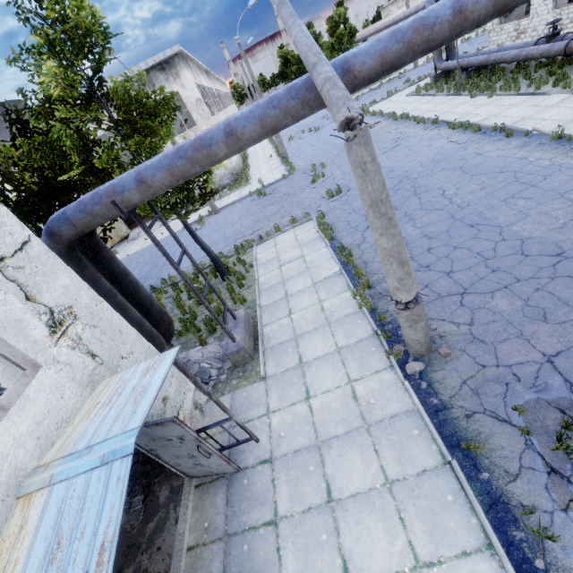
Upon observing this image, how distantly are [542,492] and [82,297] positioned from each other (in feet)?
25.7

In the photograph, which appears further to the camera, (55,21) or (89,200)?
(55,21)

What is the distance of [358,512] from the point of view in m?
4.53

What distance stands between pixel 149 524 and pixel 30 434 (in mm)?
3506

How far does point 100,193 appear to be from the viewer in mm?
5383

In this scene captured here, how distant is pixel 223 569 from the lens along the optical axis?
470cm

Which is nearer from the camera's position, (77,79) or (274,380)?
(274,380)

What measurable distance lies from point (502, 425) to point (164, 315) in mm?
8080

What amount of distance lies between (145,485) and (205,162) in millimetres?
6986

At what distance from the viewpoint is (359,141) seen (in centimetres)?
414

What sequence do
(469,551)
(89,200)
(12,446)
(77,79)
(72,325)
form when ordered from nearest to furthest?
1. (12,446)
2. (469,551)
3. (72,325)
4. (89,200)
5. (77,79)

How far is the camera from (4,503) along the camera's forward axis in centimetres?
317

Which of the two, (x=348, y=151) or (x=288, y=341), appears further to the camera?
(x=288, y=341)

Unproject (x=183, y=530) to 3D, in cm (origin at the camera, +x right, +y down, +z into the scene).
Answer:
(-192, 454, 533)

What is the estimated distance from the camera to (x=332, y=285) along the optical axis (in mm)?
9156

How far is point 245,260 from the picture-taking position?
13.2 meters

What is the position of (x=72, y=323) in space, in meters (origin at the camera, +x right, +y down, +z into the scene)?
(-3.66, 0.63, 4.89)

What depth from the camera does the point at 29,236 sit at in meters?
4.81

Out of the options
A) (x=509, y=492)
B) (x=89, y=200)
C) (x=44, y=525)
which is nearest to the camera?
(x=44, y=525)

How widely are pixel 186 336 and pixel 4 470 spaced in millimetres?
7190

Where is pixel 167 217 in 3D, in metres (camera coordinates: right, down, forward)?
(-3.82, -2.24, 9.23)

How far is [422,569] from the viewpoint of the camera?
12.5 feet

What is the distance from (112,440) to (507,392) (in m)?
5.96
